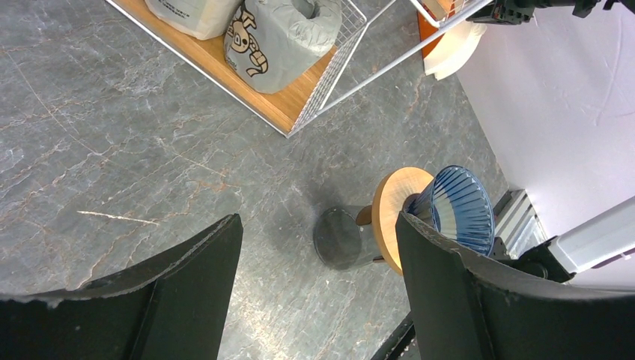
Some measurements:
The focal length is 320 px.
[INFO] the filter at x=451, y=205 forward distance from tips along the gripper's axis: 11.8 cm
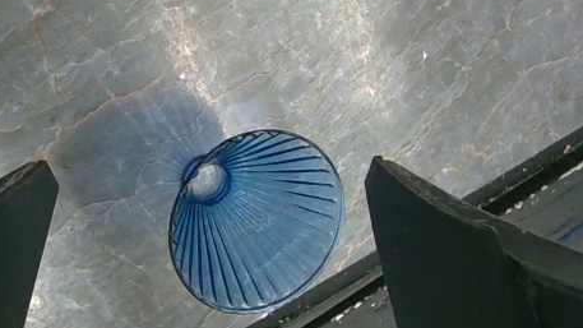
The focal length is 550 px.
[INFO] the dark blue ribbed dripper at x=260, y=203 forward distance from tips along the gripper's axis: 8.3 cm
